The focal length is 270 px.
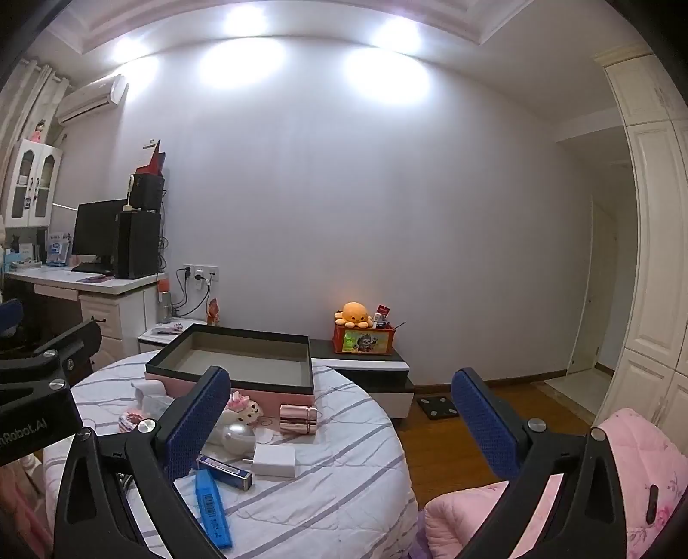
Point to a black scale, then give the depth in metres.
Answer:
[437,406], 1.599 metres

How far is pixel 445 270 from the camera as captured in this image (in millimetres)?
1675

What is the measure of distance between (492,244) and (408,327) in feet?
2.920

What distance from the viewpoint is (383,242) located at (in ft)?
5.193

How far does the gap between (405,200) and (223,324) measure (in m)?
1.370

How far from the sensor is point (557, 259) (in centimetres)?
181.7

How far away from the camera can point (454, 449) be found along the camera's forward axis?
1.169 m

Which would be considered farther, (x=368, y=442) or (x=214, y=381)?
(x=368, y=442)

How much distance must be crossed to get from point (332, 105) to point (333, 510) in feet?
6.006

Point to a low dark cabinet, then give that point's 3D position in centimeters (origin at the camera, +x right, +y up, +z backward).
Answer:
[366, 366], at (13.9, -36.5, -131.4)

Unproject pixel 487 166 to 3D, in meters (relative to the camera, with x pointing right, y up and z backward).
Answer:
(1.104, 0.954, -1.578)

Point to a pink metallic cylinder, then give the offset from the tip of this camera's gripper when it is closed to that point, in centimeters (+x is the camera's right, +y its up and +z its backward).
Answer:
(299,419), offset (-5.5, -13.5, -20.3)

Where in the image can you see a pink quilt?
(637, 473)

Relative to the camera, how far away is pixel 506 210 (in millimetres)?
1661

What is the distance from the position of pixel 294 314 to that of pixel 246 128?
3.976 ft

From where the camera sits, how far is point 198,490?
0.190 m

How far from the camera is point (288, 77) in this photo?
1.281 metres

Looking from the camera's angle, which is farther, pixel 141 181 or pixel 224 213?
pixel 224 213

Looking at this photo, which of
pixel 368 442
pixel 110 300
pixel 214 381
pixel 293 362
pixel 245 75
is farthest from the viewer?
pixel 245 75

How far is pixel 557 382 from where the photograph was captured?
1962mm

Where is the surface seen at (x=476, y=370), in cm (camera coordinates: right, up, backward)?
(110.5, -61.1, -187.0)

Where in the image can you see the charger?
(275, 461)
